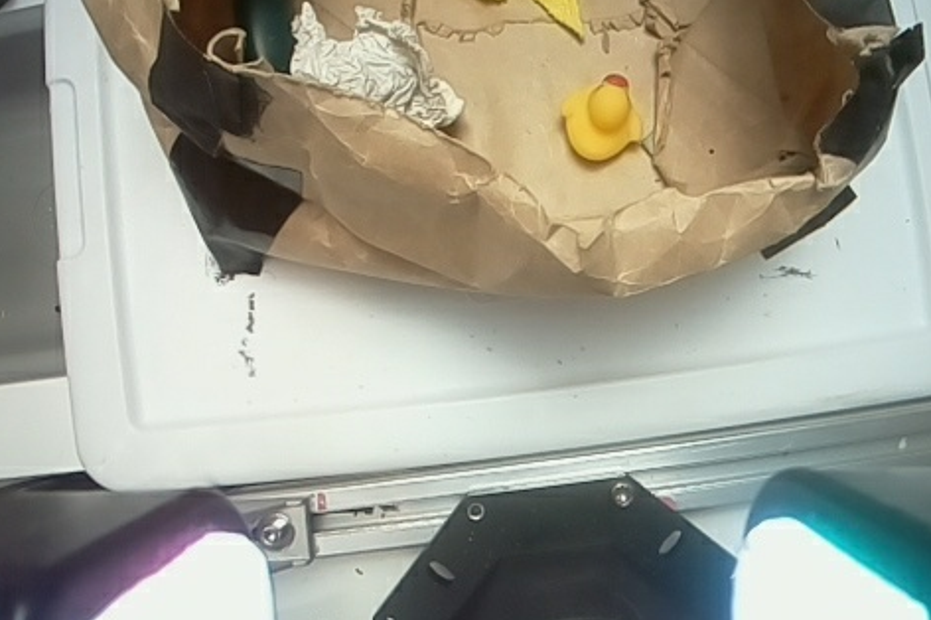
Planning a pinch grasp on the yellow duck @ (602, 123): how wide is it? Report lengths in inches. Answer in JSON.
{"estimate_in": 1.1}

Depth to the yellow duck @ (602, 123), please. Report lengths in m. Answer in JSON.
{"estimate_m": 0.269}

